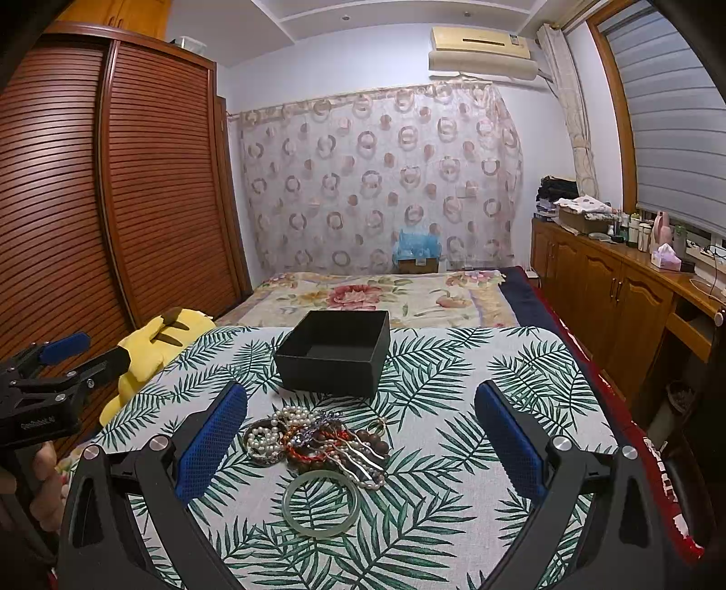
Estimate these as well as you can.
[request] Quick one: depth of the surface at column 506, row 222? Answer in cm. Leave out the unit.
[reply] 195
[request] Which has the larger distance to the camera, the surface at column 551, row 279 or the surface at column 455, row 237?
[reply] surface at column 455, row 237
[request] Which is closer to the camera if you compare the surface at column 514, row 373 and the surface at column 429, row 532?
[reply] surface at column 429, row 532
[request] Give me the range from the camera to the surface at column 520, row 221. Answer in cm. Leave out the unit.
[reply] 195
